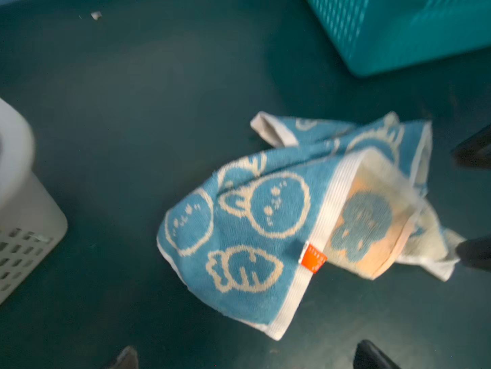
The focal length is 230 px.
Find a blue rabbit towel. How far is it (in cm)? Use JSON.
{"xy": [333, 190], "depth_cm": 16.7}
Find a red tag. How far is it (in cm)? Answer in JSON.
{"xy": [313, 259], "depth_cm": 16.8}
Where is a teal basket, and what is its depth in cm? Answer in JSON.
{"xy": [387, 33], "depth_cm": 23.1}
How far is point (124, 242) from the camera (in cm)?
20.5
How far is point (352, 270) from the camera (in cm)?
20.1
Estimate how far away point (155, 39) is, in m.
0.286
